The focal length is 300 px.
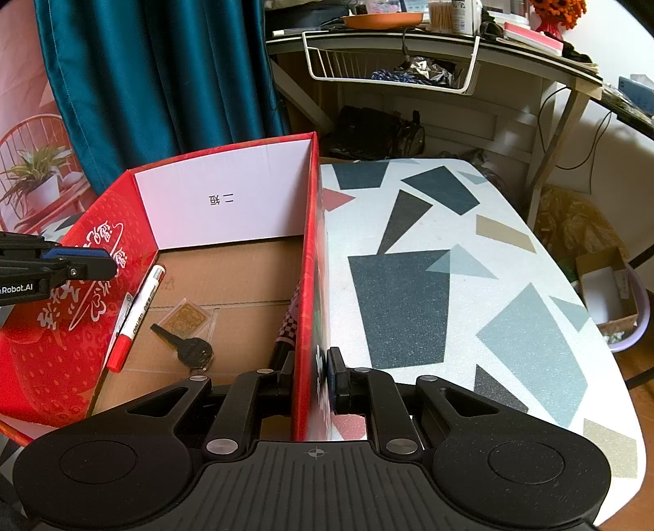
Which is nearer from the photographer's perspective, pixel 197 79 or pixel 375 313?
pixel 375 313

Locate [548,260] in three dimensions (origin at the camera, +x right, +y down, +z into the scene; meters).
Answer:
(0.294, -0.032, 0.304)

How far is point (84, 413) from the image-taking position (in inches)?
7.77

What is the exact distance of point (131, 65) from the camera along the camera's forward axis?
35.4 centimetres

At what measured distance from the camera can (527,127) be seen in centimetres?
73.9

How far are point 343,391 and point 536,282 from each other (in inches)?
12.15

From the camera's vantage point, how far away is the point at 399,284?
0.301m

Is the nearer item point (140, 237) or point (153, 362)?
point (153, 362)

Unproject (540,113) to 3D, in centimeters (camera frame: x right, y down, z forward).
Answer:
(72.5, -55.8, 66.6)

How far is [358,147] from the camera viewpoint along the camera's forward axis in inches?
32.72

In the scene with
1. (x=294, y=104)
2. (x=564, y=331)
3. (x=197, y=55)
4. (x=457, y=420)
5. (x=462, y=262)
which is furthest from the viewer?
(x=294, y=104)

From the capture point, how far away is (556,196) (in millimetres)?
728

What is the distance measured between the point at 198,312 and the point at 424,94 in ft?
3.425

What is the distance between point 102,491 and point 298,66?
93.3 centimetres

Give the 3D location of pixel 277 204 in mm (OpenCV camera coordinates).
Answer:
(-43, -90, 325)

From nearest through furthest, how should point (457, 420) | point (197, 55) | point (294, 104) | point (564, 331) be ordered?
point (457, 420) < point (564, 331) < point (197, 55) < point (294, 104)

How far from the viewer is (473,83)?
0.405m

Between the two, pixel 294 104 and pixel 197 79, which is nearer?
pixel 197 79

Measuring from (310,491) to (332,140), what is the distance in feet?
3.156

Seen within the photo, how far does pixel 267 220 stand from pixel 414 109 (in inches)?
36.16

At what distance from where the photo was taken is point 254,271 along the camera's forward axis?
32.6 centimetres

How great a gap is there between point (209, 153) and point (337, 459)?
1.042 feet

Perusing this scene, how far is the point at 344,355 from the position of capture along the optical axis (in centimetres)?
25.1
